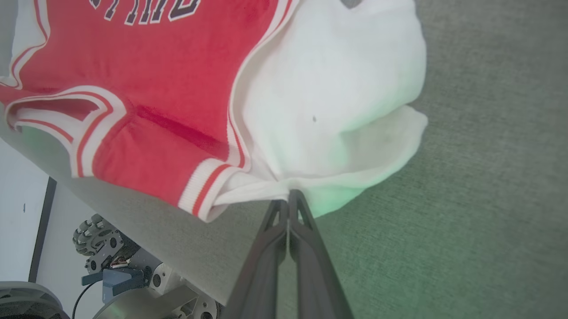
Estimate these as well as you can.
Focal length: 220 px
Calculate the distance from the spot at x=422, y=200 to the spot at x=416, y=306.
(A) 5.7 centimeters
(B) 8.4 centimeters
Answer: A
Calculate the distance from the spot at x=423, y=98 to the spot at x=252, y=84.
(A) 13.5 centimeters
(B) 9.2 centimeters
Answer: B
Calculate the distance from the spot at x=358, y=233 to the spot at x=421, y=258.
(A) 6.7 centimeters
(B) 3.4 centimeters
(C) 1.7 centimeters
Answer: B
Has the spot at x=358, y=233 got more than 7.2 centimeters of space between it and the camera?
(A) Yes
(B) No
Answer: A
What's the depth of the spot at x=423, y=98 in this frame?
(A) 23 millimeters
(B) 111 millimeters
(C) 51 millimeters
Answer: B
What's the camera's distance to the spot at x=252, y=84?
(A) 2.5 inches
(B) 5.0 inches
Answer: B
